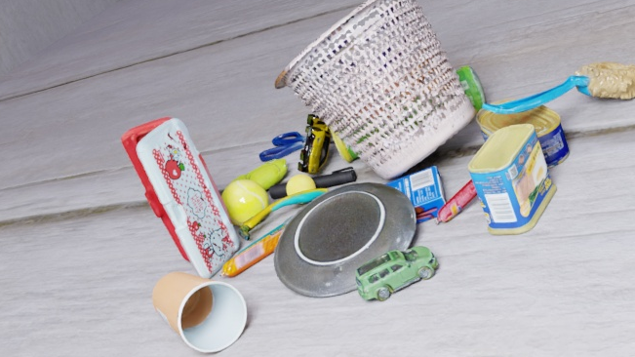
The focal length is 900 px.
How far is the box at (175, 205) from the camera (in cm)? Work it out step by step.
Edge pixels: (145, 122), (219, 270)
Actual size across the view ≈ 20.7 cm
Size in the image = √((219 - 145)² + (270 - 122)²) = 165 px
Depth = focal length · actual size / size in the image = 900 · 20.7 / 165 = 112.9 cm
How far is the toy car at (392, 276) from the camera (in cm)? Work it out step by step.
Edge pixels: (357, 290), (434, 253)
Actual size across the view ≈ 9.1 cm
Size in the image = √((434 - 357)² + (290 - 253)²) = 85 px
Depth = focal length · actual size / size in the image = 900 · 9.1 / 85 = 96.4 cm
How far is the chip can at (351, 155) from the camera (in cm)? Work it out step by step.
Edge pixels: (341, 154), (480, 80)
Actual size across the view ≈ 22.5 cm
Size in the image = √((480 - 341)² + (154 - 80)²) = 157 px
Depth = focal length · actual size / size in the image = 900 · 22.5 / 157 = 129.0 cm
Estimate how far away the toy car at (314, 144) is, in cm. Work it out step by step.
Edge pixels: (321, 119), (310, 174)
Actual size across the view ≈ 8.1 cm
Size in the image = √((321 - 310)² + (174 - 119)²) = 56 px
Depth = focal length · actual size / size in the image = 900 · 8.1 / 56 = 130.2 cm
